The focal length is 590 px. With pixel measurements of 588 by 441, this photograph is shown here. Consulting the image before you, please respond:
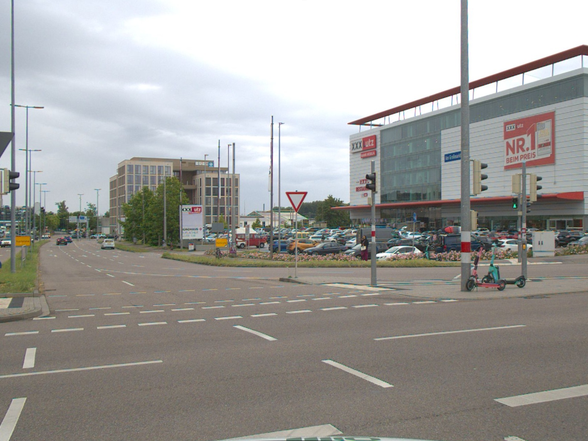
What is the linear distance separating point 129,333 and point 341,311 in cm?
406

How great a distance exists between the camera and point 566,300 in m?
12.3

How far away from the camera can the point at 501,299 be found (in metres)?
12.8

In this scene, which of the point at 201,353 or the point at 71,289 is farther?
the point at 71,289

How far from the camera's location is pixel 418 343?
8162 millimetres

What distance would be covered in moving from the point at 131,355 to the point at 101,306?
22.8 ft

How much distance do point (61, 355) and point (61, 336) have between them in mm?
1870

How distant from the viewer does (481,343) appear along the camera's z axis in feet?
25.7

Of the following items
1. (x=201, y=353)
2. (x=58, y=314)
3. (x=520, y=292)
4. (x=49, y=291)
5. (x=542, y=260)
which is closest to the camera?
(x=201, y=353)

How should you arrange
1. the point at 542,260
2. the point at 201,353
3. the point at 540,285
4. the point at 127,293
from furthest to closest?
1. the point at 542,260
2. the point at 127,293
3. the point at 540,285
4. the point at 201,353

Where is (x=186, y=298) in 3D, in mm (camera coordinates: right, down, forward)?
(-2841, 1972, 15815)

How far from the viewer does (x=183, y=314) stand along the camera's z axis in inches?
483

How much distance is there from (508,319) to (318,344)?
3.57m

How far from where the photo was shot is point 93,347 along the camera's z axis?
8691 mm

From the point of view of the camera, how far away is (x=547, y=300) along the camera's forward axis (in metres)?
12.5

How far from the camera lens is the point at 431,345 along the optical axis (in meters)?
7.90

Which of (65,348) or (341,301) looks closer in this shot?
(65,348)

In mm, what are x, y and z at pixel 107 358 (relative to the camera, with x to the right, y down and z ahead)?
(-2433, 1719, 7792)

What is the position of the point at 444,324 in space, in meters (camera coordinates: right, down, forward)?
(2.46, 1.61, 9.64)

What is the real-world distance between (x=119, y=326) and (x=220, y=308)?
2.81m

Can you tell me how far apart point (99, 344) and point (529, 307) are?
7.88 metres

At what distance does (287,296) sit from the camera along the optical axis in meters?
15.3
